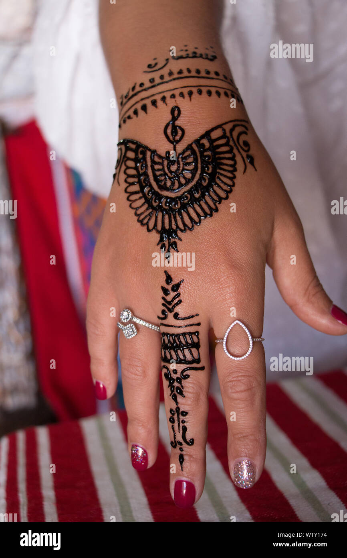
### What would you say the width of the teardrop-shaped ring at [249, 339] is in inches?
0.7 in

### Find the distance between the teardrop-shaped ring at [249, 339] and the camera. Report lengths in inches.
10.3 in

